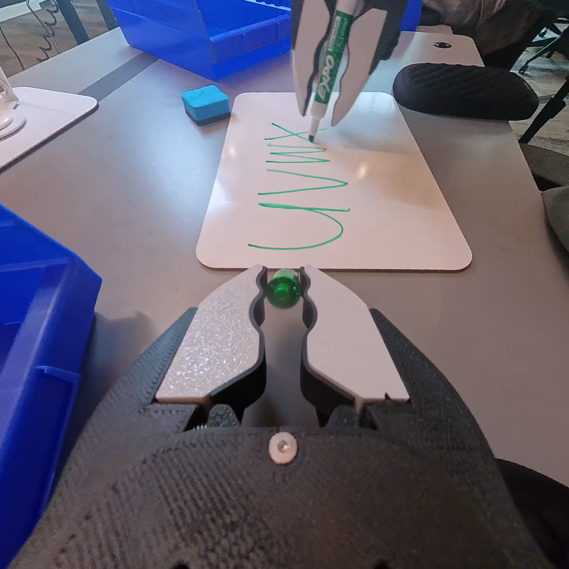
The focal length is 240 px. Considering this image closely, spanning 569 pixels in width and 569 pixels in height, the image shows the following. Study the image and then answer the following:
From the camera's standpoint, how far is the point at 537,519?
10.3cm

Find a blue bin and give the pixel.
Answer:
(215, 33)

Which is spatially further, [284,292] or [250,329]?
[284,292]

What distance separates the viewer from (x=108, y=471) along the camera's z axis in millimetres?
49

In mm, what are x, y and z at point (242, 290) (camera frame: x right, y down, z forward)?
(-18, 3, 104)

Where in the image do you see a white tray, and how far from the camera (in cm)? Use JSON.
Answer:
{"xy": [46, 113], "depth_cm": 31.7}

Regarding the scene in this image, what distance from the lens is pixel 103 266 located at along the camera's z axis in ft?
0.64

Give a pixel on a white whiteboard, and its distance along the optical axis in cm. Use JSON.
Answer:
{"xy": [385, 191], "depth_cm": 24.2}

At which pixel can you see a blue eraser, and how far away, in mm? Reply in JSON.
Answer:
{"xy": [205, 103], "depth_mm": 299}

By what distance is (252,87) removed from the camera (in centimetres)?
37.3

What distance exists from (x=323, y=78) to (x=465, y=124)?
0.689 feet

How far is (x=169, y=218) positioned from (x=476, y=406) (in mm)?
271

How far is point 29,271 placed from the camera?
13.4 centimetres

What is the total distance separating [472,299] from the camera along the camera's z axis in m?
0.18

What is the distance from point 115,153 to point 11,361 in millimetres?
265

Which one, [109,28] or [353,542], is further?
[109,28]

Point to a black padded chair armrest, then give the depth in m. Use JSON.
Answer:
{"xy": [465, 92], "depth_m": 0.315}

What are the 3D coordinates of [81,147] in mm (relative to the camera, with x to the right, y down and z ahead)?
(-241, -163, 284)

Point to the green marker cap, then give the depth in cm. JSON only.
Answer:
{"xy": [282, 292], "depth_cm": 11.9}

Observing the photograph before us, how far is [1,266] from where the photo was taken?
0.13m

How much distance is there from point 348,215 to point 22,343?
231mm

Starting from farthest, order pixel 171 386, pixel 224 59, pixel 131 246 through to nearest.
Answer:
pixel 224 59 → pixel 131 246 → pixel 171 386

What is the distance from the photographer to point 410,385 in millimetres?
67
